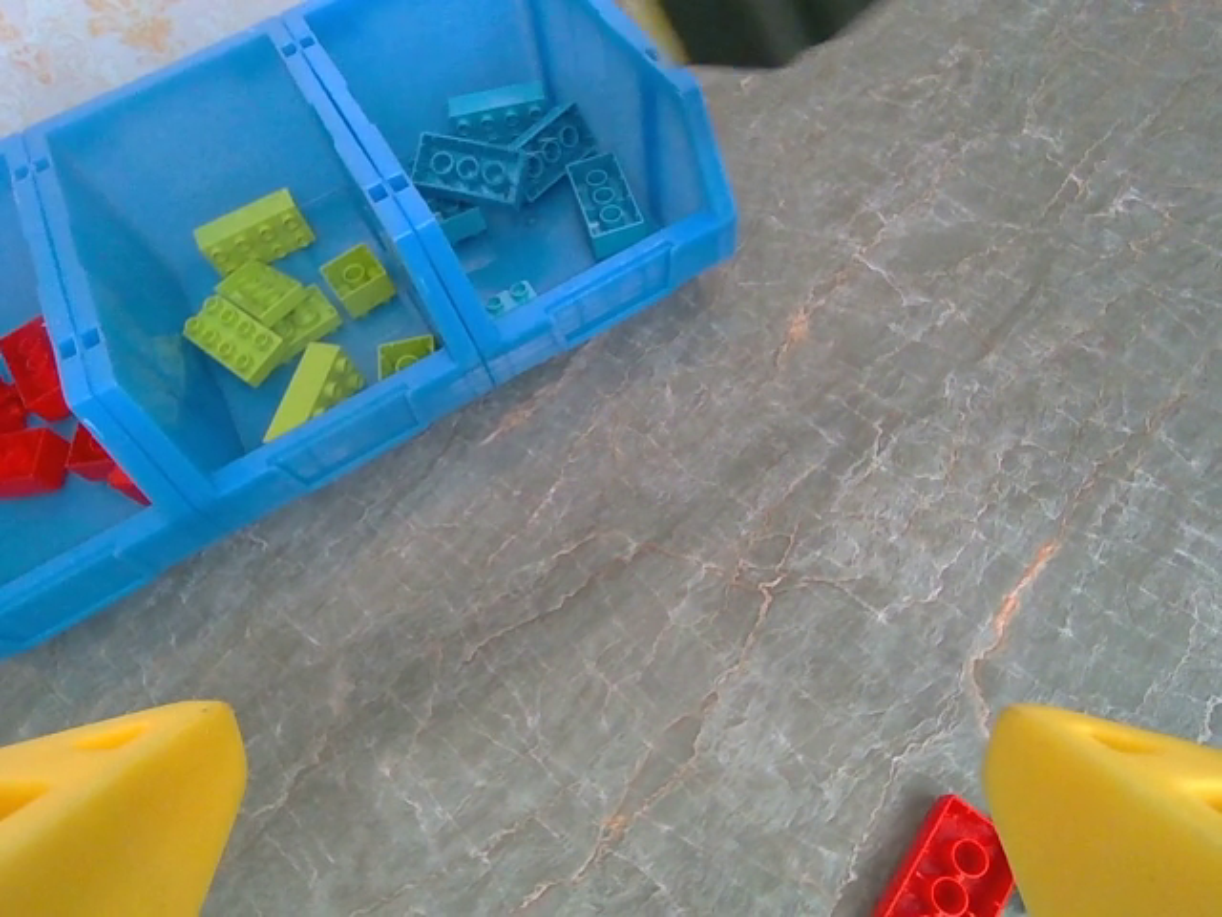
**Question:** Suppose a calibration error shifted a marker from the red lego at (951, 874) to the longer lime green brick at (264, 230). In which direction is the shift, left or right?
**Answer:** left

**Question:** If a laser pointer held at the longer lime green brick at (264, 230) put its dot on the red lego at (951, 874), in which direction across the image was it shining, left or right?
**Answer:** right

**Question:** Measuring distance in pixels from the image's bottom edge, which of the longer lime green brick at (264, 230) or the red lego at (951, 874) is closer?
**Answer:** the red lego

